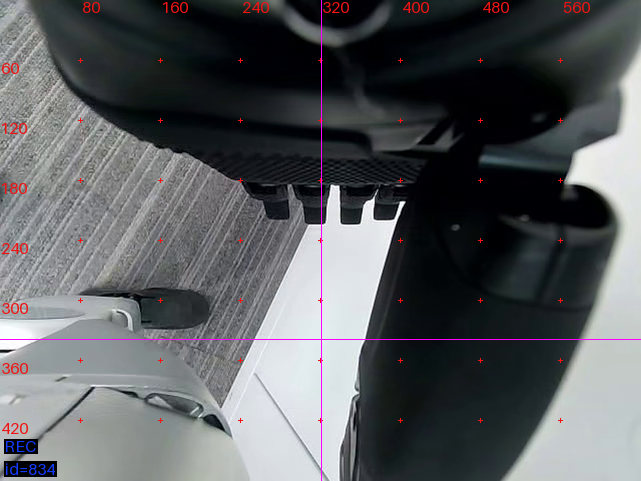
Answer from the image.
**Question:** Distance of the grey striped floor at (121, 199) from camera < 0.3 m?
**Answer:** No

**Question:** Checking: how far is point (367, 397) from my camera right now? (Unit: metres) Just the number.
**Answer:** 0.074

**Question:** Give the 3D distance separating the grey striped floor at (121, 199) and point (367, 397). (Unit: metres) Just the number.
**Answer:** 0.617

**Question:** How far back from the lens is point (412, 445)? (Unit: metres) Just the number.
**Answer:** 0.067

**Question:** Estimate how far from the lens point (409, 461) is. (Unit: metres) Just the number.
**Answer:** 0.069

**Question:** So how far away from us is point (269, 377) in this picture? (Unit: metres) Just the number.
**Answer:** 0.438

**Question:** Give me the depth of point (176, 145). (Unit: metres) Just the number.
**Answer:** 0.060

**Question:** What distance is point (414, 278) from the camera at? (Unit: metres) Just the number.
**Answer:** 0.062

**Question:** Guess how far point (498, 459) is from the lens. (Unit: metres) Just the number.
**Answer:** 0.061

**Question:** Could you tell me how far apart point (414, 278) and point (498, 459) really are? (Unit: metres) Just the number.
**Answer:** 0.040

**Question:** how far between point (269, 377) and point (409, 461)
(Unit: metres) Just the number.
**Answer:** 0.407

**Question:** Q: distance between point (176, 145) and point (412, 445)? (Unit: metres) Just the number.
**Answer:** 0.081

